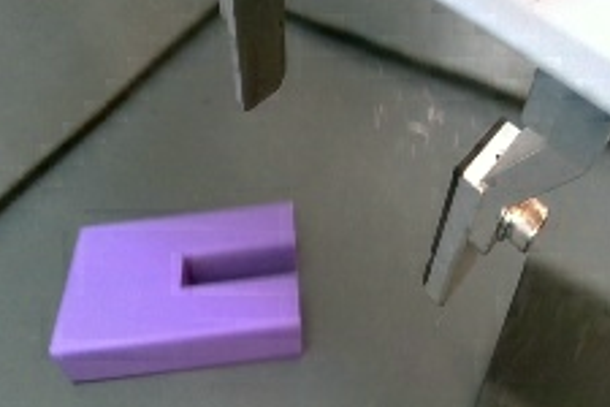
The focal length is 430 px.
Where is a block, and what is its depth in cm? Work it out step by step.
Position in the image: (185, 294)
Endpoints: (60, 307), (297, 277)
Size in pixels = √((297 - 60)² + (307 - 277)²) = 239 px
Actual size ≈ 10.0 cm
Depth = focal length × actual size / size in pixels = 430 × 10.0 / 239 = 18.0 cm
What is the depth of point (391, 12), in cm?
28.6
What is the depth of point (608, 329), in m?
0.15
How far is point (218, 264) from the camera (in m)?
0.19
